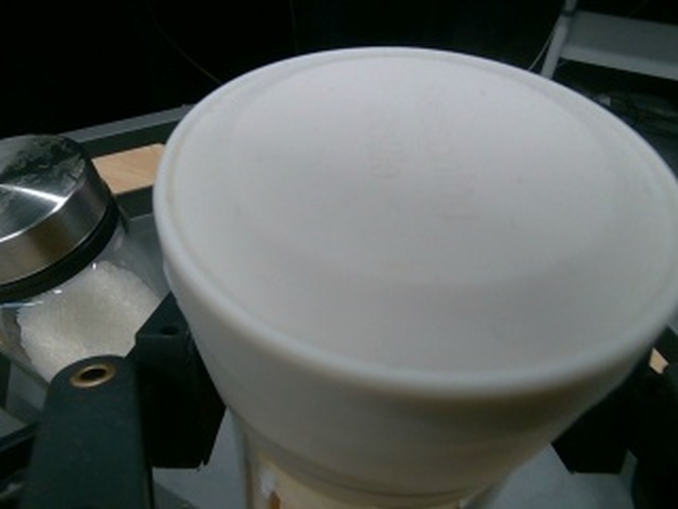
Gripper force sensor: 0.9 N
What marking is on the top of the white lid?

It has a faint circular ridge and some faint, unreadable marks near the middle.

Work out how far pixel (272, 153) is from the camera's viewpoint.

6.1 centimeters

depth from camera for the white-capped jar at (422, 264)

5.1 centimeters

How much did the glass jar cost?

The photo can't show its price

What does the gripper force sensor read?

0.9 N

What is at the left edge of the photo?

A glass jar with a metal lid

